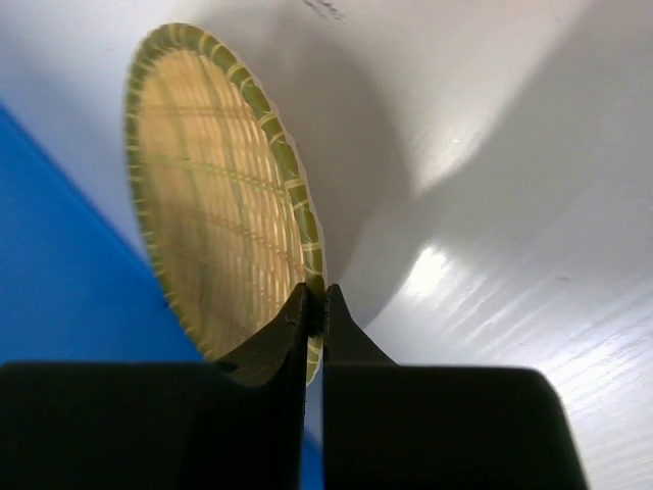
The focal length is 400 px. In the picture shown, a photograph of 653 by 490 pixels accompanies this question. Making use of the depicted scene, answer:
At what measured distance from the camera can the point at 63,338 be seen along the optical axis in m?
0.203

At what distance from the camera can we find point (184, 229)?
9.09 inches

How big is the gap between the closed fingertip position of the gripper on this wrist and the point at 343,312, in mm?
38

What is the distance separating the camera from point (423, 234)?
6.52 inches

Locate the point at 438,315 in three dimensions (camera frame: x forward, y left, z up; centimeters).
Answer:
(17.4, -4.5, -3.2)

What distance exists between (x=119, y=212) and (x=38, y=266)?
65 millimetres

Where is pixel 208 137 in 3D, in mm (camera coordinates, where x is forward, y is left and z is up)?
(193, 61, 51)

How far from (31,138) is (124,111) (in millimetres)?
149

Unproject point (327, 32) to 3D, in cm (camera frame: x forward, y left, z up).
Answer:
(15.9, 0.3, 8.4)

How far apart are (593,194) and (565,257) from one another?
24 millimetres

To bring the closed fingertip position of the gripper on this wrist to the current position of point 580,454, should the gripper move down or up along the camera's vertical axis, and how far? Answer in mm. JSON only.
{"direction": "down", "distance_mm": 67}

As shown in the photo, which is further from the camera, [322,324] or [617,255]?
[617,255]

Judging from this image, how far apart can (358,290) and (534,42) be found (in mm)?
121

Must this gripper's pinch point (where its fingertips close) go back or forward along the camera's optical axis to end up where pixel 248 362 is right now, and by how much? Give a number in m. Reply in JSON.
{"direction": "back", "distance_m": 0.072}

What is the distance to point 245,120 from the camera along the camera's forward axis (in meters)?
0.171

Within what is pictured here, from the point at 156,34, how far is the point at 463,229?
154 mm

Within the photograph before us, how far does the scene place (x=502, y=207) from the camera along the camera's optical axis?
0.146 meters

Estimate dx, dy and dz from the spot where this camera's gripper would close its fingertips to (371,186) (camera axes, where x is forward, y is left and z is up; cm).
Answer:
(2.2, -2.1, 4.3)

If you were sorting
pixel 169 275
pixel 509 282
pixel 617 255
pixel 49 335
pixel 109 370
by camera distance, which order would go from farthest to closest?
pixel 169 275 > pixel 49 335 > pixel 509 282 > pixel 617 255 > pixel 109 370

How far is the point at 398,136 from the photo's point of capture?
0.518ft

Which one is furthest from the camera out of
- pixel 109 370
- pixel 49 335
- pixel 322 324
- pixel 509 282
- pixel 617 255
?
pixel 49 335

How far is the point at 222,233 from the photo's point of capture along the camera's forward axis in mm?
213

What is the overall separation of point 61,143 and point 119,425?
1.075 ft

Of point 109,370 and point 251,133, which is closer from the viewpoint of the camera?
point 109,370

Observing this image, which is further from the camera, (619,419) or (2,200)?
(2,200)

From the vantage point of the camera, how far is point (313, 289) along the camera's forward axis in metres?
0.134

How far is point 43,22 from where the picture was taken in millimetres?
254
